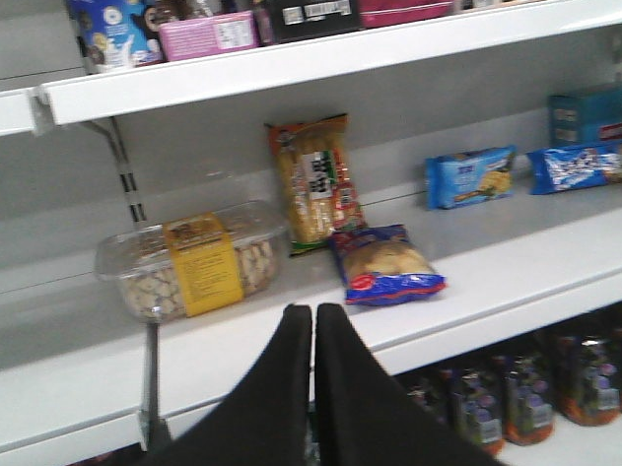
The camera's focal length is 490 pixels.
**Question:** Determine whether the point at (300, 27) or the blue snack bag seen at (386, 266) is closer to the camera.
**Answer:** the point at (300, 27)

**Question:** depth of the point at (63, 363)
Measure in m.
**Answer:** 0.568 m

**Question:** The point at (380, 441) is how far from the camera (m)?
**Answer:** 0.065 m

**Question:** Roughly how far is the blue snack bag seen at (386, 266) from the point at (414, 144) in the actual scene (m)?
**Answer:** 0.341 m

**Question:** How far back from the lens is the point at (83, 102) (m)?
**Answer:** 0.357 m

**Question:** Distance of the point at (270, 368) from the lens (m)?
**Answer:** 0.087 m

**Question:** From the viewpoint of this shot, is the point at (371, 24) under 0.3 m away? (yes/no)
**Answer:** no

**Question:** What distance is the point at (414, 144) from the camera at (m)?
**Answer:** 0.846 m

